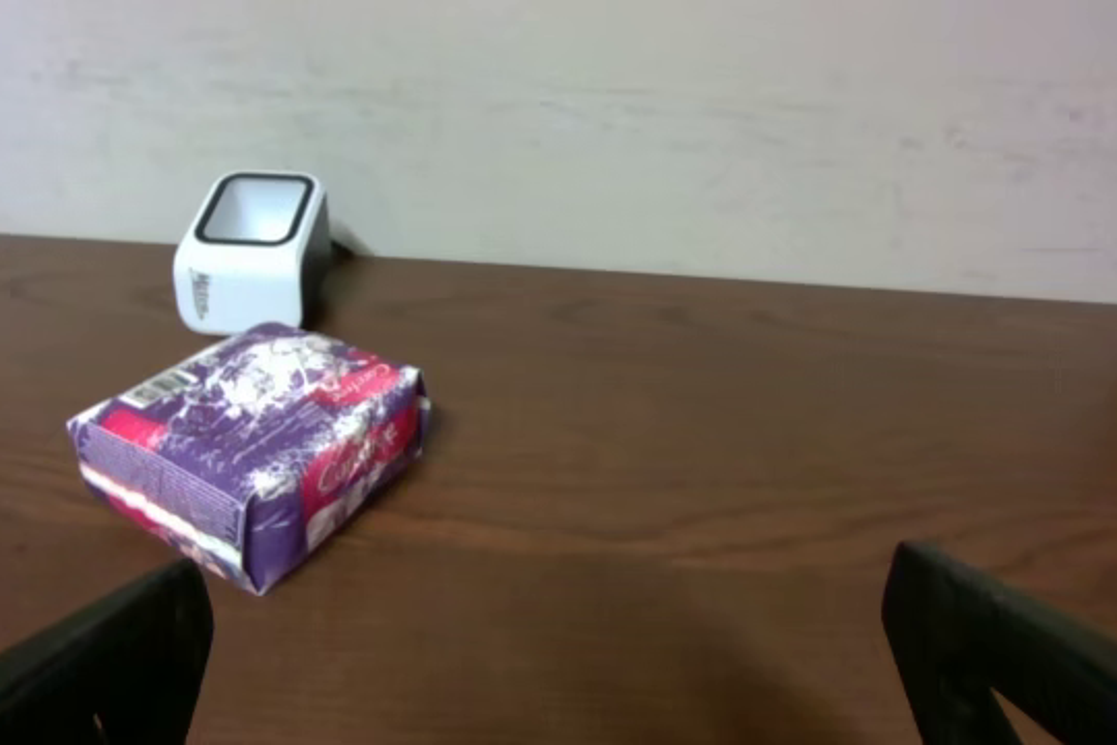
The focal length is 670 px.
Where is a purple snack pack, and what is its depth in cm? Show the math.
Position in the image: (238, 454)
Edge pixels: (145, 527), (344, 346)
Apparent span = √((344 - 145)² + (527 - 346)²) = 269 px
Physical span ≈ 12.4 cm
Distance = focal length · physical span / apparent span = 670 · 12.4 / 269 = 30.9 cm
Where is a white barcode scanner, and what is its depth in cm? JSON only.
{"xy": [253, 251], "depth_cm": 45.4}
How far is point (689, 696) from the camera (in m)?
0.258
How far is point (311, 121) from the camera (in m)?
0.556
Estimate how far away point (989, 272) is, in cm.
59.1
